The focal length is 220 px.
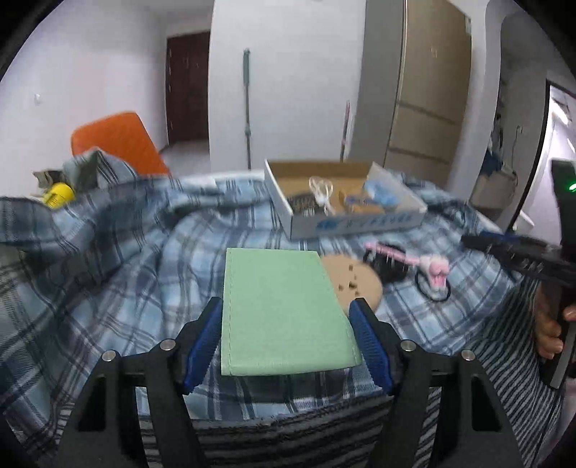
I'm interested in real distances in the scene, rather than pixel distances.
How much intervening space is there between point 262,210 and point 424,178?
1.16 meters

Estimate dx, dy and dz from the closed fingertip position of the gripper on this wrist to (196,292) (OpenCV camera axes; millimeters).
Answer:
(-85, 12, 60)

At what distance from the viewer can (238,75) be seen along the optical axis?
1013mm

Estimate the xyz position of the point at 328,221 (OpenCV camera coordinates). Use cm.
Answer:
(5.1, -2.6, 27.5)

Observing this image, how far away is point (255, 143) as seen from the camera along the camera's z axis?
1.32 m

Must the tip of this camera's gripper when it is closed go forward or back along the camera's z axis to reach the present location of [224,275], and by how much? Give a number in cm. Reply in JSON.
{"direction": "forward", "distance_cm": 9.3}

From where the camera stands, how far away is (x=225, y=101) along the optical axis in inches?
43.50

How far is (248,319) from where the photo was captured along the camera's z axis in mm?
106

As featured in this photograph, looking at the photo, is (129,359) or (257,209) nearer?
(129,359)

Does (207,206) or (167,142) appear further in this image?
(167,142)

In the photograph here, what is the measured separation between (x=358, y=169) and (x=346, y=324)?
0.41 metres

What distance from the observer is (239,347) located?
0.09 metres

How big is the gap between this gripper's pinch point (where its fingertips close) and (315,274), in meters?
0.03

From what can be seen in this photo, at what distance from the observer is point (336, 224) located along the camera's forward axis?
280 mm

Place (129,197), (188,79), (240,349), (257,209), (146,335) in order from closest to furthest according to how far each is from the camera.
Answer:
(240,349)
(146,335)
(129,197)
(257,209)
(188,79)

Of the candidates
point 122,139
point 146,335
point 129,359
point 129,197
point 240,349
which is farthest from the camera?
point 122,139

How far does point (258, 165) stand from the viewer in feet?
4.63

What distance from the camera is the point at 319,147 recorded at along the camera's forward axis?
1.40 m

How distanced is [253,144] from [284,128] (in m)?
0.22

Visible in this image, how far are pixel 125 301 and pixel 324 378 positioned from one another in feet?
0.66

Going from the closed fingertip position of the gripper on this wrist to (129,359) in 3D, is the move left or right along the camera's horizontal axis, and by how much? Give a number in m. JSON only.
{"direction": "left", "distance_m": 0.062}

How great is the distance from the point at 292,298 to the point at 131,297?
0.17 meters

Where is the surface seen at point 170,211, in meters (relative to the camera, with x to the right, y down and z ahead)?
(-0.151, -0.040, 0.254)

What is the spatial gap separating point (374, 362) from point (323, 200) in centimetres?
28.4

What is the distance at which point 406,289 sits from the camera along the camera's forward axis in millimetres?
229

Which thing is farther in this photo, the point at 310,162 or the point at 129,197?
the point at 310,162

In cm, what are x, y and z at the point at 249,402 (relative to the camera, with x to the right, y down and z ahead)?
(-2.7, 11.3, 12.5)
